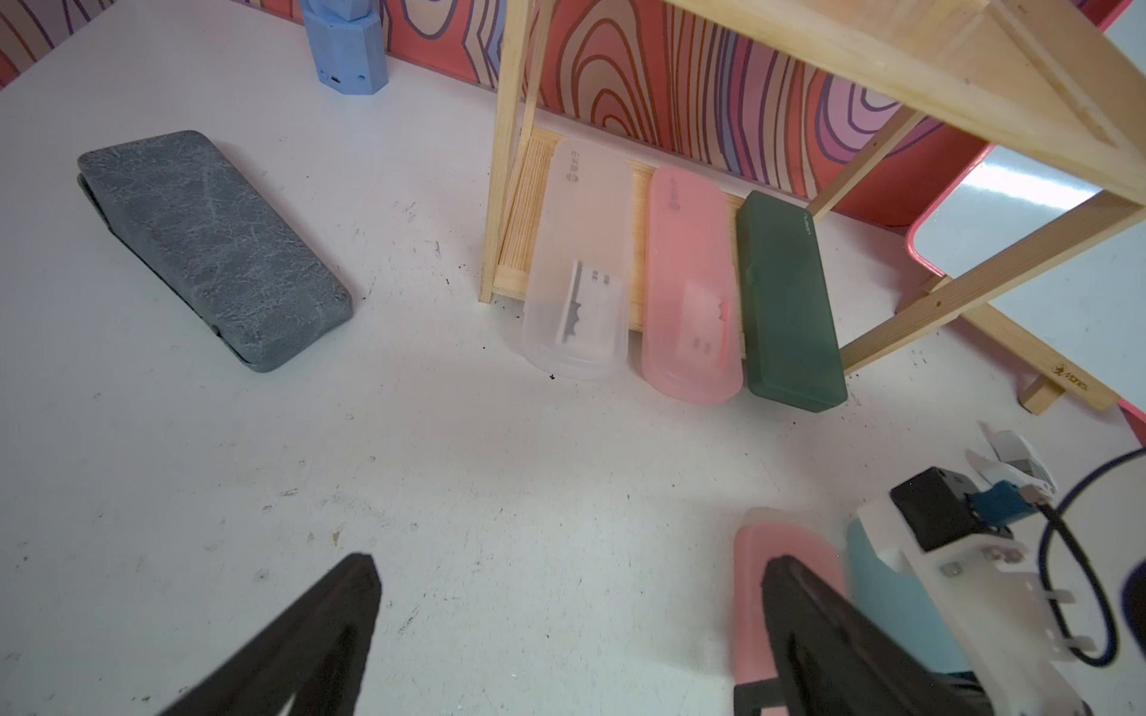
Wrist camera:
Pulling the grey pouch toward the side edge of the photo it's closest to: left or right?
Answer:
Left
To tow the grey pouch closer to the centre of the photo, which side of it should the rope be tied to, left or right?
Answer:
Right
